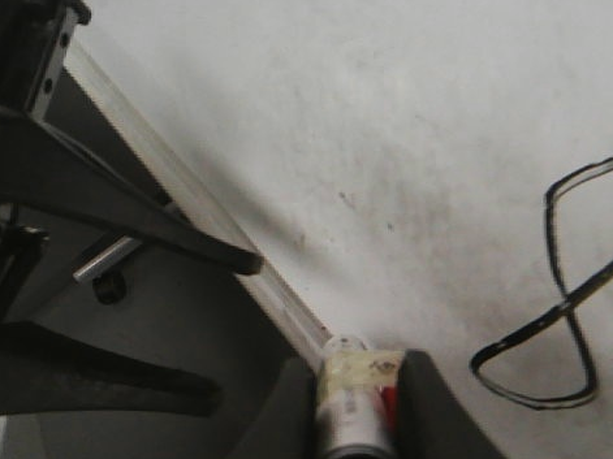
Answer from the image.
Which lies at the greater depth: the spot at (283, 207) or the spot at (535, 196)?
A. the spot at (283, 207) B. the spot at (535, 196)
Answer: A. the spot at (283, 207)
How far into the scene is the spot at (100, 107), counting from the camera?
A. 0.834 m B. 0.083 m C. 0.387 m D. 0.179 m
Answer: C. 0.387 m
How far back from the lens is the spot at (340, 434)?
A. 0.049 m B. 0.089 m C. 0.294 m D. 0.162 m
Answer: B. 0.089 m
Need depth of the spot at (458, 202) from the camera.
A. 0.104 m B. 0.213 m
Answer: B. 0.213 m
If I'm looking through this camera, how far away is the spot at (367, 34)?
A. 0.230 m B. 0.133 m
Answer: A. 0.230 m
Along the viewing direction, how far away is the spot at (285, 302)?
A. 0.438 m B. 0.192 m C. 0.290 m
Answer: C. 0.290 m
what is distance between the spot at (340, 434) and the spot at (367, 34)
A. 0.173 m B. 0.088 m C. 0.045 m
Answer: A. 0.173 m
